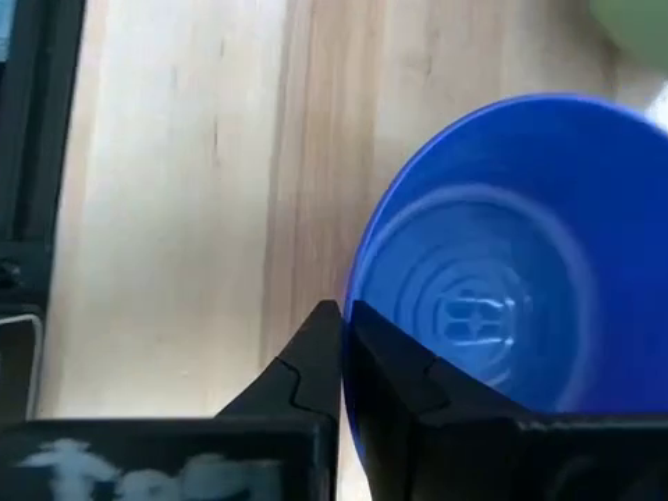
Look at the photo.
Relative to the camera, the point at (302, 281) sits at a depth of 0.145 meters.
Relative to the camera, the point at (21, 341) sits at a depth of 0.111 meters.
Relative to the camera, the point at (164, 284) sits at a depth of 0.137 meters.
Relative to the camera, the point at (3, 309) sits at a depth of 0.110 meters.
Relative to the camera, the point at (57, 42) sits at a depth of 0.133 meters.
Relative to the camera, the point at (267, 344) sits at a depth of 0.142 meters.
